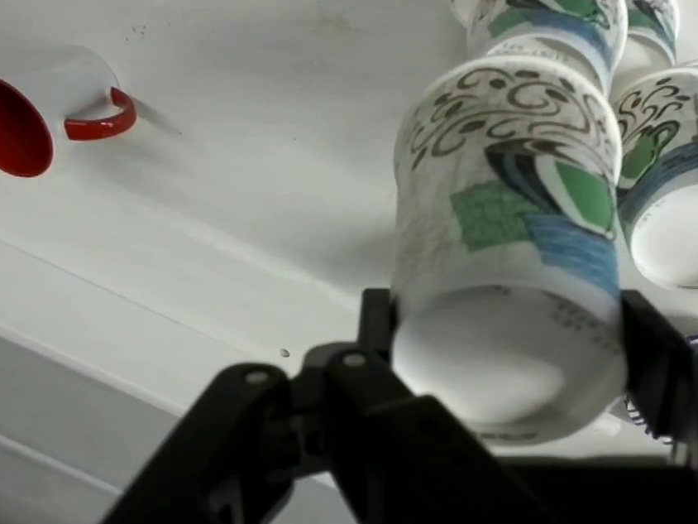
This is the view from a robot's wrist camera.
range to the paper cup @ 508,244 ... 5.7 inches
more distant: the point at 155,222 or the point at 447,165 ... the point at 155,222
